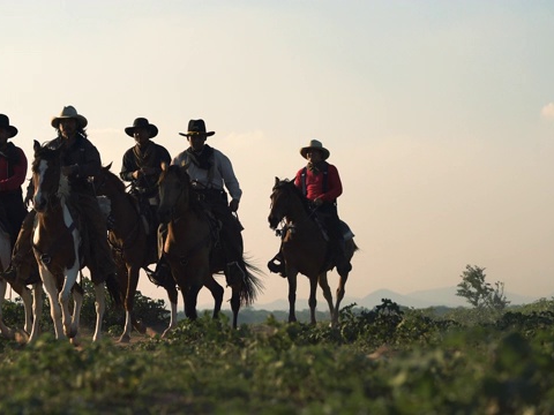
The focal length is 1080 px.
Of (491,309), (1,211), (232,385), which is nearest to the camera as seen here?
(232,385)

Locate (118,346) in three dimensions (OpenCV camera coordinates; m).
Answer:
(-2.30, 2.02, 15.62)

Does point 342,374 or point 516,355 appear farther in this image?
point 342,374

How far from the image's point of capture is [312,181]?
65.5 ft

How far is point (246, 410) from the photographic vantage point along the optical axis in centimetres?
798

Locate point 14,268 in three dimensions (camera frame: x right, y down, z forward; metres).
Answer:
(-3.73, 0.86, 15.25)

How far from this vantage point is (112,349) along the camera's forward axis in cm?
1045

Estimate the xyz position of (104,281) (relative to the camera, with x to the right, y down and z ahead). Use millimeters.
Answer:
(-2656, 1146, 16569)

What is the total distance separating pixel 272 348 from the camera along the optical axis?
10.7 meters

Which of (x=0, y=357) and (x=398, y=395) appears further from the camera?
(x=0, y=357)

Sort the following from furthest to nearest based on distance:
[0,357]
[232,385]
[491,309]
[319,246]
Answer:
[491,309]
[319,246]
[0,357]
[232,385]

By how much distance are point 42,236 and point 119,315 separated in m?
7.18

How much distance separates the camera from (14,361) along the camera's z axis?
11.2 m

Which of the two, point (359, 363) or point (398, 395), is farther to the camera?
point (359, 363)

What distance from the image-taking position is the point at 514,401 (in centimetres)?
704

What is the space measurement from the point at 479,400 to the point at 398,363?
1.97 feet

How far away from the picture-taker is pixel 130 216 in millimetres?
16659

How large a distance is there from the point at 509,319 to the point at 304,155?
554cm

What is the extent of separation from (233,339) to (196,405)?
3.66 meters

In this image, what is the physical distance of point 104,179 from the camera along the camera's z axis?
16211mm

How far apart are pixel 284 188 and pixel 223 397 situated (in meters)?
10.4

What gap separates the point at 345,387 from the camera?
8825mm

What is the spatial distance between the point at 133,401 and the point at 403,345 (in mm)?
6542
